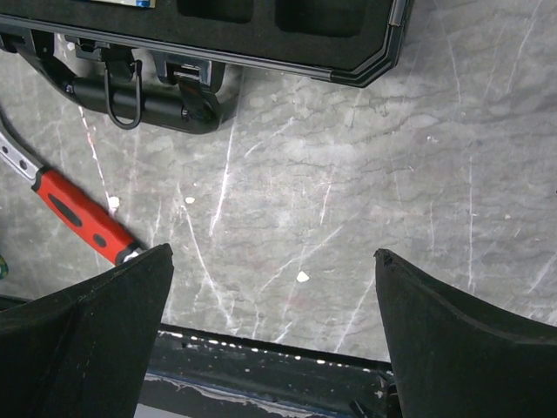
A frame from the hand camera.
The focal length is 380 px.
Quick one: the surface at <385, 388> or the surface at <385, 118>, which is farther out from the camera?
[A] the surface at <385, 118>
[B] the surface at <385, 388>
B
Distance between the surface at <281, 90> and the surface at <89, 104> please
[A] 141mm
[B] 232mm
A
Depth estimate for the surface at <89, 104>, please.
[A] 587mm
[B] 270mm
B
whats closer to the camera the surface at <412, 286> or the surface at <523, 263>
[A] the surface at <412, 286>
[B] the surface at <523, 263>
A
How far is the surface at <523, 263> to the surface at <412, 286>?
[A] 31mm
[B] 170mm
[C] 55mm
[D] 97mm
B
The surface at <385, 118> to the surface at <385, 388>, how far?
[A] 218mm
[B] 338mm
A
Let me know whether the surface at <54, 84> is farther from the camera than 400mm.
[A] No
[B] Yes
A
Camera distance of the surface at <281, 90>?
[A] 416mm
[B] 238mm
B
